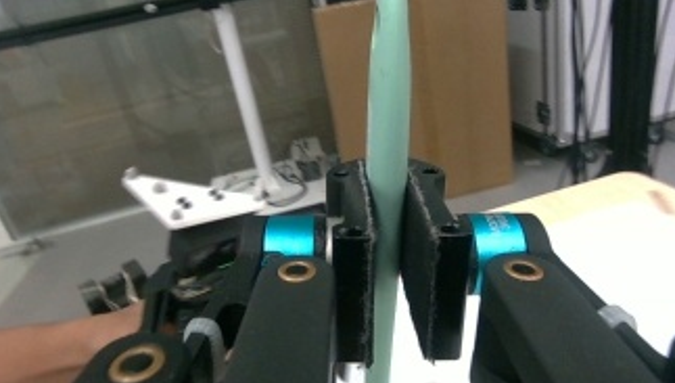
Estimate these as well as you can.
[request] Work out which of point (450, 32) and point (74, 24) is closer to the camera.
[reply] point (74, 24)
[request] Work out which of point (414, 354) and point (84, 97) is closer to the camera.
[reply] point (414, 354)
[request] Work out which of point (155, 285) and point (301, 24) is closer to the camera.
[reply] point (155, 285)
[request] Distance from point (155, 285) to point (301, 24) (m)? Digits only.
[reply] 2.36
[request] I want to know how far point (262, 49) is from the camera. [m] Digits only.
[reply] 2.43
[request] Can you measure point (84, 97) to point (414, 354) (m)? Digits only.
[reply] 2.42
